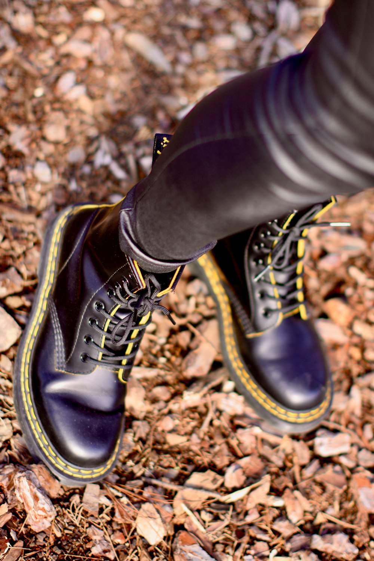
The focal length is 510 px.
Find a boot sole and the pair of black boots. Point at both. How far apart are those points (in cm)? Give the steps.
Boot sole: pixel (22, 370), depth ≈ 50.6 cm
Pair of black boots: pixel (117, 321), depth ≈ 47.9 cm
Offset in the image plane ≈ 11.1 cm
Depth offset = 50.6 − 47.9 = 2.7 cm
Straight-line distance = √(offset in the image plane² + depth offset²) = √(11.1² + 2.7²) = 11.4 cm
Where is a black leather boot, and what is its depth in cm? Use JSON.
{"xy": [83, 344], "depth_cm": 49.1}
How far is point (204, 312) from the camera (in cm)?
64.9
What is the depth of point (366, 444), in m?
0.606
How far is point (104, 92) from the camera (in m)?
0.708
